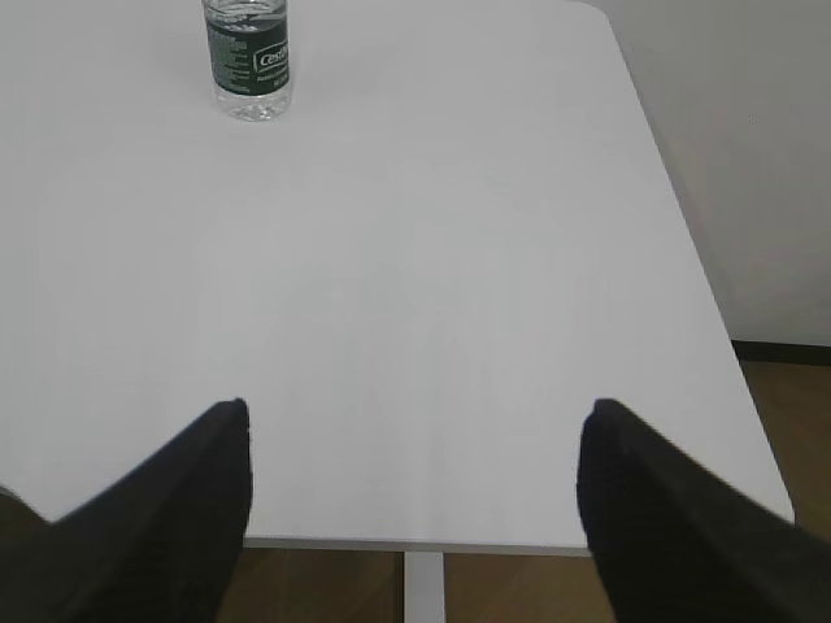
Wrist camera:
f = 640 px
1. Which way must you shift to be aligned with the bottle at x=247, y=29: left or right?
Left.
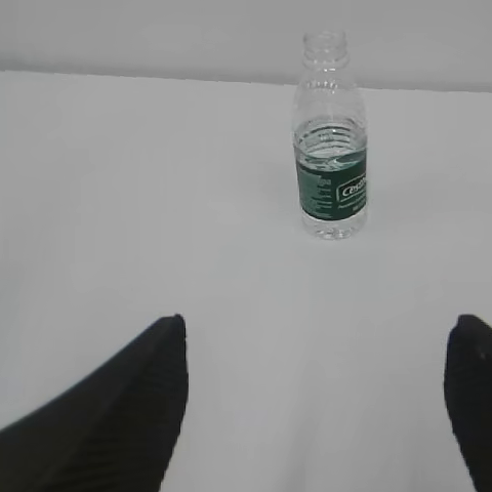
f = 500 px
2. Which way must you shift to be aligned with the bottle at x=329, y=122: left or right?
Right.
